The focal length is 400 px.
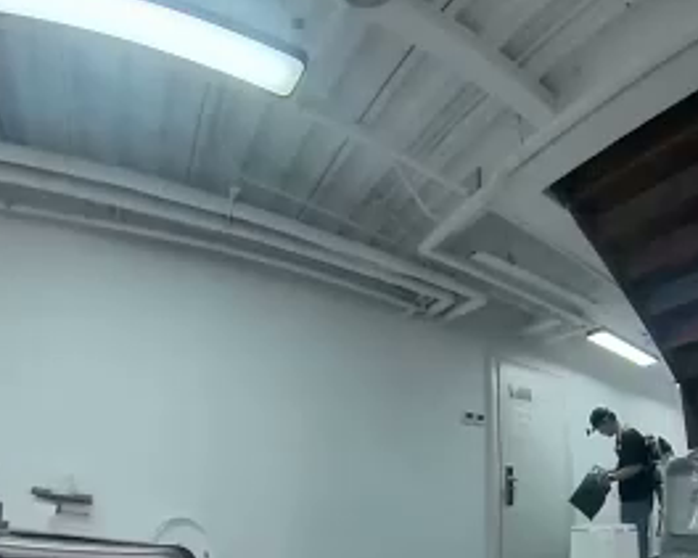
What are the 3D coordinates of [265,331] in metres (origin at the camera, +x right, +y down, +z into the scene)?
(-0.530, 0.319, 2.553)

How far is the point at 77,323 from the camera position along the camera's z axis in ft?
6.958

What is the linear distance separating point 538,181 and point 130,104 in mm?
2149

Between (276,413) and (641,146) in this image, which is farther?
(276,413)

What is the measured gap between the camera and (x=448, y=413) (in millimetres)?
2853

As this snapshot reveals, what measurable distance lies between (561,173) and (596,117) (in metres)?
0.359

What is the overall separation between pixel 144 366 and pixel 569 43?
2.620m

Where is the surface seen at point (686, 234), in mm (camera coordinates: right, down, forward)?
(1772, -358, 1794)

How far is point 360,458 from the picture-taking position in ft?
7.841

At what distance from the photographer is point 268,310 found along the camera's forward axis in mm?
2629

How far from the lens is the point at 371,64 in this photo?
6.112 ft

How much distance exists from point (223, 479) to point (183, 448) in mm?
280

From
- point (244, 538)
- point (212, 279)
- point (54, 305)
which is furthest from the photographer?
point (212, 279)

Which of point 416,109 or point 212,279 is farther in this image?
point 212,279

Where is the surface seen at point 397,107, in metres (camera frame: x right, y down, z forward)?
(0.225, -0.864, 2.042)

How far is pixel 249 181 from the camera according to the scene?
256.6 cm

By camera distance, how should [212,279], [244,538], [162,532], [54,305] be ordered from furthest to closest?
1. [212,279]
2. [54,305]
3. [244,538]
4. [162,532]

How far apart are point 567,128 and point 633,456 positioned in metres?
2.805

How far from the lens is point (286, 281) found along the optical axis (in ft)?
9.144

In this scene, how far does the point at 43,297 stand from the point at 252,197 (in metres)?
1.388

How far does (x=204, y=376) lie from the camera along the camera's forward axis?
2263 mm

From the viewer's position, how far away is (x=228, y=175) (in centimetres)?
257.4

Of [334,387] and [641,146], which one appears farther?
[334,387]
